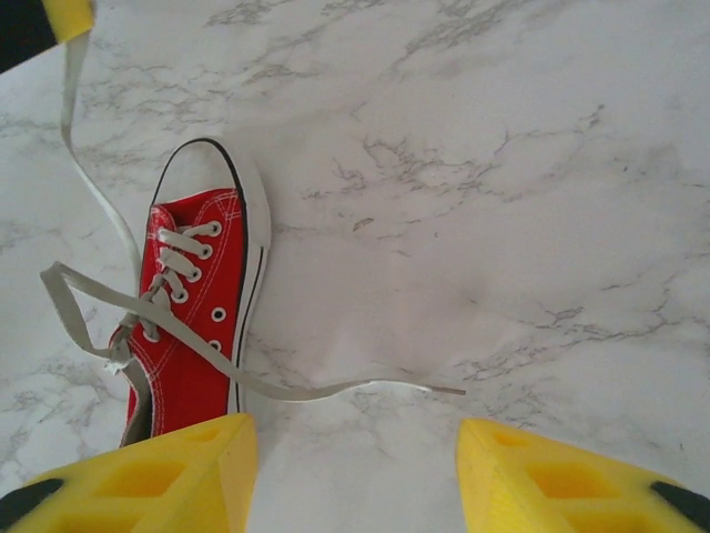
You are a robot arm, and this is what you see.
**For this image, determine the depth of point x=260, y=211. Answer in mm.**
285 millimeters

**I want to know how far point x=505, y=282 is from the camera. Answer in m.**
0.244 meters

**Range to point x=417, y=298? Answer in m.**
0.258 meters

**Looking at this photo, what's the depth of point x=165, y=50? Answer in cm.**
40.0 centimeters

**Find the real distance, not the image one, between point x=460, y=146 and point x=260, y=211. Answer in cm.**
13.6 centimeters

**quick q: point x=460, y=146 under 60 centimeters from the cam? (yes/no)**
yes

